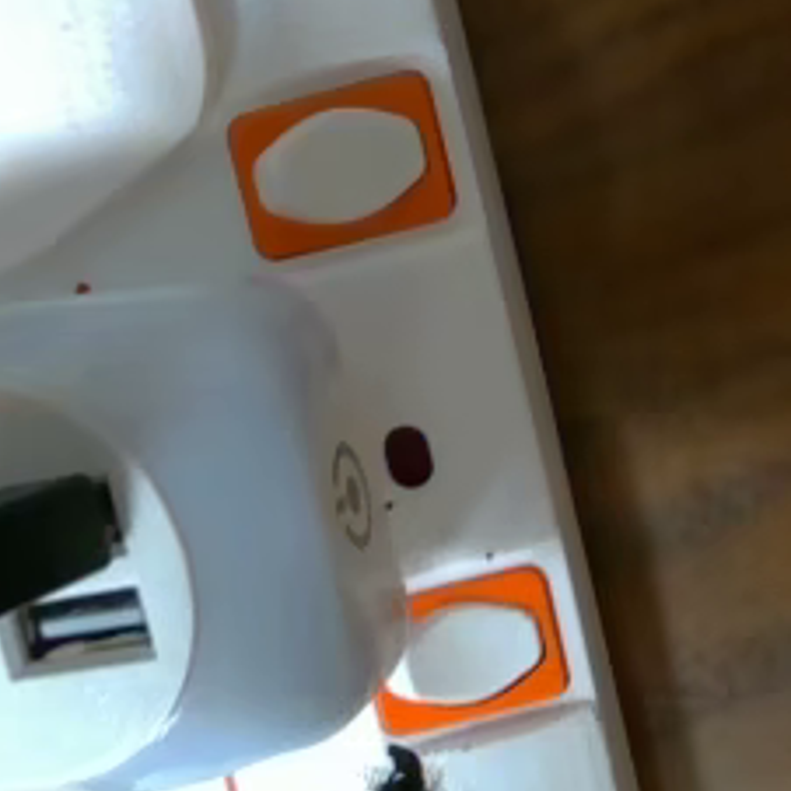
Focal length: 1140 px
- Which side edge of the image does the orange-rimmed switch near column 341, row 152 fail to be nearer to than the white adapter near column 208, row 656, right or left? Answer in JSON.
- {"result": "left"}
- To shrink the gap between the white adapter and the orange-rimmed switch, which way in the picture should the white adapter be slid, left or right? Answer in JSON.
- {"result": "right"}
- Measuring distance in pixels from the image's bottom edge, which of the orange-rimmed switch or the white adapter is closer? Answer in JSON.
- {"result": "the white adapter"}
